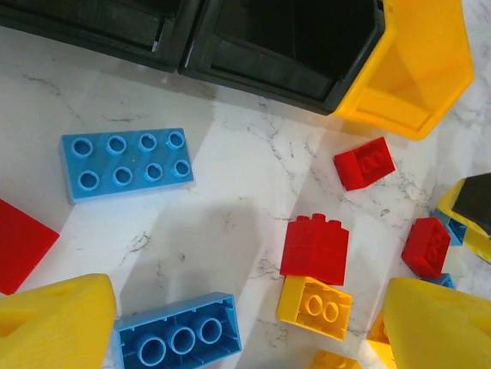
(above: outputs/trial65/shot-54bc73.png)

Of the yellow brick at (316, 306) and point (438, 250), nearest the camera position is the yellow brick at (316, 306).
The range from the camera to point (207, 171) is 21.9 cm.
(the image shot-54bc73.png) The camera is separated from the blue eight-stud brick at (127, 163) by 17.2 cm.
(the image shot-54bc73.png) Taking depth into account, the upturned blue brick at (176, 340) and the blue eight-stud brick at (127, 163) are 9.5 cm apart.
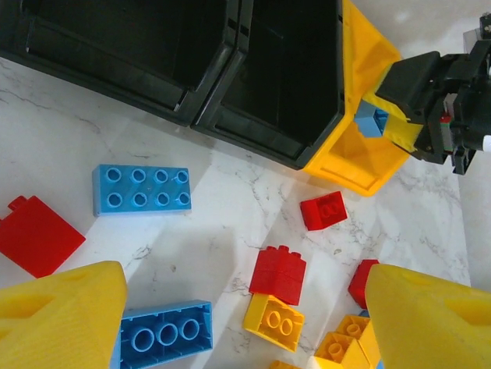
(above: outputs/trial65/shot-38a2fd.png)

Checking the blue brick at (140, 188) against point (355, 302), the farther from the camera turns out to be point (355, 302).
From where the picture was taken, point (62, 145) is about 19.7 cm away.
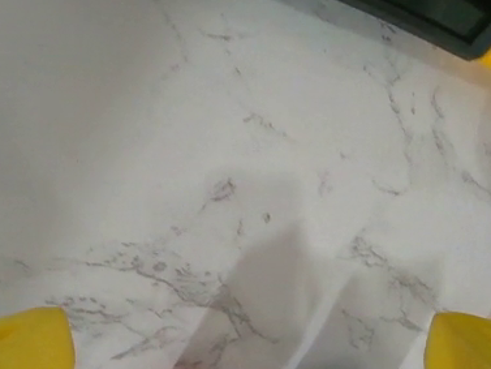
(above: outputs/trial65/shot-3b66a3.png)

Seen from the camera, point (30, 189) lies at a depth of 19.5 cm.
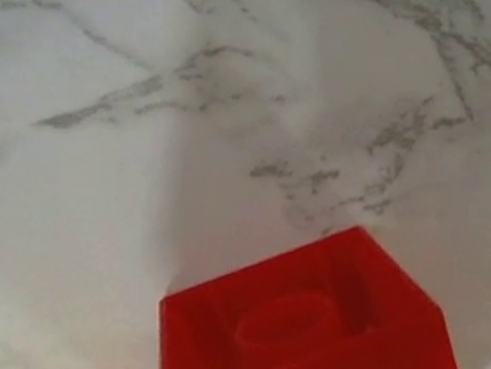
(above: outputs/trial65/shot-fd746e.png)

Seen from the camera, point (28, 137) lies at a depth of 9.1 cm.
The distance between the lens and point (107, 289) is 9.7 cm.
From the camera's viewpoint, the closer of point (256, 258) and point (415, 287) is point (415, 287).
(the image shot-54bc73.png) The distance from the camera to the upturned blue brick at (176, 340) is 17.3 cm.
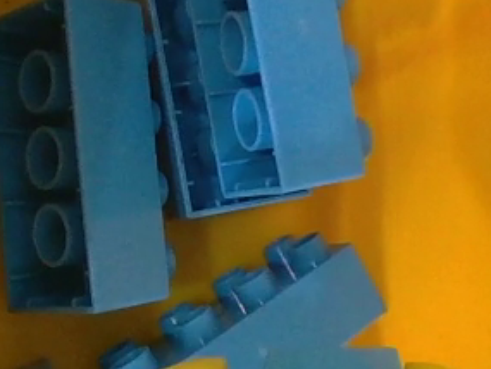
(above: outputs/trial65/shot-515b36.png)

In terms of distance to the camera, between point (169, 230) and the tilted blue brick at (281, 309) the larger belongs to point (169, 230).
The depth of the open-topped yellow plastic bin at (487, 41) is 14.2 cm.
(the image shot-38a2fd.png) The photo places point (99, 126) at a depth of 21.4 cm.
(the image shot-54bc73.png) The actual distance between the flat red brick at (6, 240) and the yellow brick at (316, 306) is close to 18.0 cm.
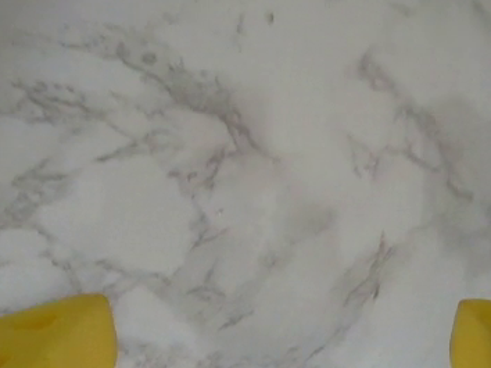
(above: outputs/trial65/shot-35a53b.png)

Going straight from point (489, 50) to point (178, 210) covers 21.6 cm.
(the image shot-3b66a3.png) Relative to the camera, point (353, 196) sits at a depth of 27.3 cm.
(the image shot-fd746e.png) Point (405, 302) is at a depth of 7.3 cm.
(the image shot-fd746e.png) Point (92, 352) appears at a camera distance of 9.9 cm.
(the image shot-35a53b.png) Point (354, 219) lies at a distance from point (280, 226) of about 4.6 cm.
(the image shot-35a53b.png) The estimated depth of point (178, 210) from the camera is 21.4 cm.
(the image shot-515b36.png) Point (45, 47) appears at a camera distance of 14.8 cm.
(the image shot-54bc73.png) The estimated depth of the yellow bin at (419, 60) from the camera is 31.6 cm.
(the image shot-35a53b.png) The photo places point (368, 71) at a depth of 25.9 cm.
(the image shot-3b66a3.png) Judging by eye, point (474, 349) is 7.6 cm from the camera.
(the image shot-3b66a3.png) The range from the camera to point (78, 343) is 20.3 cm.
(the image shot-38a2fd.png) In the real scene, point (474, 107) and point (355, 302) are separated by 23.4 cm, point to point.
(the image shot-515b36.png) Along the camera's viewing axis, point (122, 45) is 14.1 cm out.
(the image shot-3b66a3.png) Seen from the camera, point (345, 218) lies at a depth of 27.0 cm.
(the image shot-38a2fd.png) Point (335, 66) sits 27.9 cm from the camera.
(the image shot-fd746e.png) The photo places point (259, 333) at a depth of 8.1 cm.
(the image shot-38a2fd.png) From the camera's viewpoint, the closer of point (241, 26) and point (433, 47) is point (241, 26).
